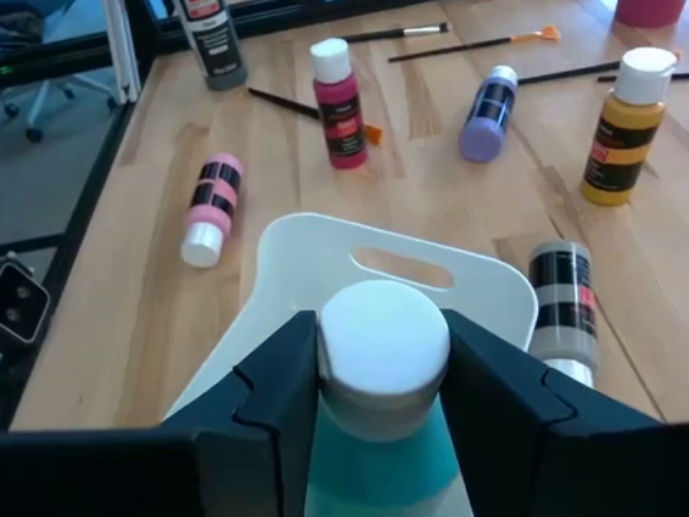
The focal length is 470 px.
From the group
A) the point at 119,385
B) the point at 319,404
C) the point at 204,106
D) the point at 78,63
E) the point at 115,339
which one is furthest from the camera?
the point at 78,63

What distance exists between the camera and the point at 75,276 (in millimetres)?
360

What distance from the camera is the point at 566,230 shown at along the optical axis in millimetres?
315

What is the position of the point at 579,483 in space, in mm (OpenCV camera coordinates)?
(27, 26, 54)

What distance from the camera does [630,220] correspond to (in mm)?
311

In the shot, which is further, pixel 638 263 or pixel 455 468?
pixel 638 263

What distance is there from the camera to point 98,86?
2.327 metres

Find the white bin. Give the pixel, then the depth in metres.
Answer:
(317, 250), 0.258 metres

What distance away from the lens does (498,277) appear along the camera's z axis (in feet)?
0.679

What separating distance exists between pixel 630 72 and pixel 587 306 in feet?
0.441

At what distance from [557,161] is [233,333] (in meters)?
0.274

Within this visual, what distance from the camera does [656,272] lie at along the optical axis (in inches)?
11.13

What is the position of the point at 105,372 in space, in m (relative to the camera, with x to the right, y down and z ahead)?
(-0.152, 0.073, 0.296)

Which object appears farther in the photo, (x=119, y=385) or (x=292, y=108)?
(x=292, y=108)

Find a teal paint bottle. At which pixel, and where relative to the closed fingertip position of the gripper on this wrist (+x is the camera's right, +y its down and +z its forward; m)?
[381, 467], offset (-0.002, 0.028, -0.008)

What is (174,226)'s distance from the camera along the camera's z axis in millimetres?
381

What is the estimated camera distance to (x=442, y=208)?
34.6cm

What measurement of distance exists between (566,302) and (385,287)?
177mm
